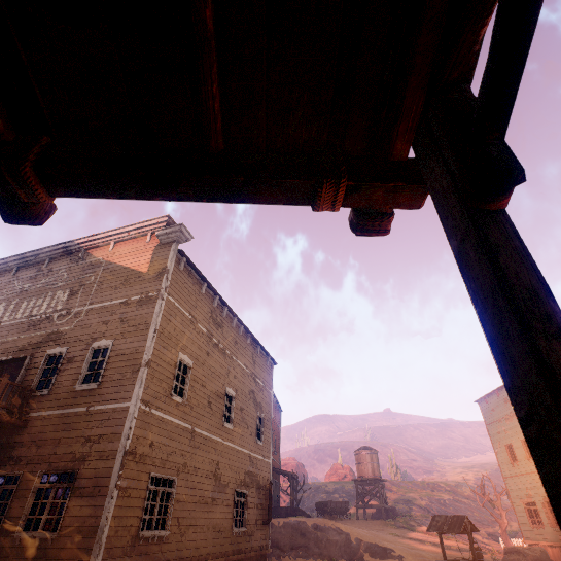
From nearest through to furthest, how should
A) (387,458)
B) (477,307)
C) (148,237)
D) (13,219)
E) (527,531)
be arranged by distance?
(477,307) < (13,219) < (148,237) < (527,531) < (387,458)

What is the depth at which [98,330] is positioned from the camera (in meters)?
11.9

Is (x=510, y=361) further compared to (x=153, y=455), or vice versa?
(x=153, y=455)

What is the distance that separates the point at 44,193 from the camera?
1590 millimetres

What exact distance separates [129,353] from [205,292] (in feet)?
16.0

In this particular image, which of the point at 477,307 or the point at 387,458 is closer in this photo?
the point at 477,307

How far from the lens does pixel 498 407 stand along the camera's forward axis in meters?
26.4

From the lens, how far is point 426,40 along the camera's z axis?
1.34 metres

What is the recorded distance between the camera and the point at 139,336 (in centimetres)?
1115

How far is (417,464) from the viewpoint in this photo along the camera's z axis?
7278 centimetres

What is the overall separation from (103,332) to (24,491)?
4.92 metres

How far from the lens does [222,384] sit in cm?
1496

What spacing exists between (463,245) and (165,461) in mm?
11751

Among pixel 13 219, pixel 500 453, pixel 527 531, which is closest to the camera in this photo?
pixel 13 219

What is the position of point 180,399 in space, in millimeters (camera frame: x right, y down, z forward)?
(-3570, 4285, 11620)

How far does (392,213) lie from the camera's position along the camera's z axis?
6.03 feet

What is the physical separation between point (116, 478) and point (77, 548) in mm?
1589

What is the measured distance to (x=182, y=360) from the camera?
40.5 ft

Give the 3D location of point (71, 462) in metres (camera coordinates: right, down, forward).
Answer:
(-5.89, 5.15, 9.13)

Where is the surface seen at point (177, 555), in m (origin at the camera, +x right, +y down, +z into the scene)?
(-3.23, 8.62, 9.97)

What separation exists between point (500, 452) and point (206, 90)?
33.8 metres

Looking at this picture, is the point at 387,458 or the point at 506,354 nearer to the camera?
the point at 506,354

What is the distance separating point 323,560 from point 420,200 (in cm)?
2452
